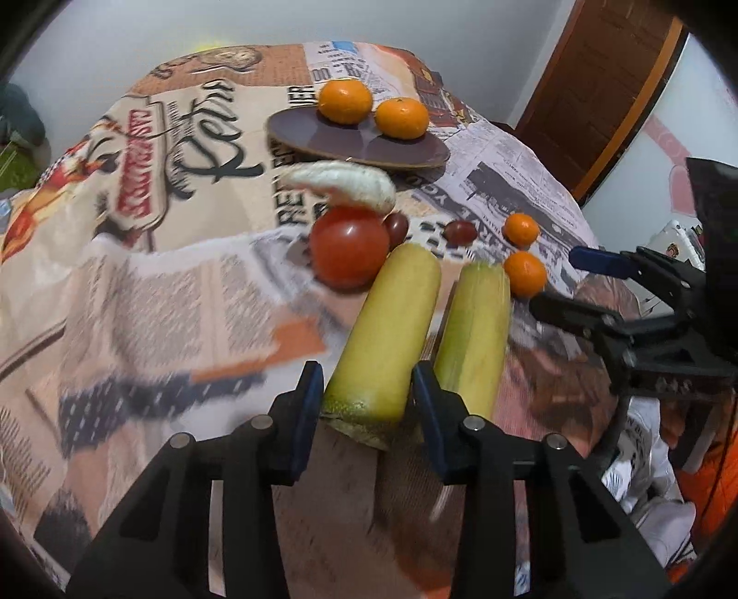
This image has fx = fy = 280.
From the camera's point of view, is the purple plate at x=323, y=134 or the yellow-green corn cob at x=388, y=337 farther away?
purple plate
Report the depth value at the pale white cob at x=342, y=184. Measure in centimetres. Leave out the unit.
12.5
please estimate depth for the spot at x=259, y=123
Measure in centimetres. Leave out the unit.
27.2
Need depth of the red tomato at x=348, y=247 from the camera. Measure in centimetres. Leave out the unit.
14.8
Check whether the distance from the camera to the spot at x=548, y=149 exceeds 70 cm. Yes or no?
yes
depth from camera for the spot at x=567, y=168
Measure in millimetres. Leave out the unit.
1491
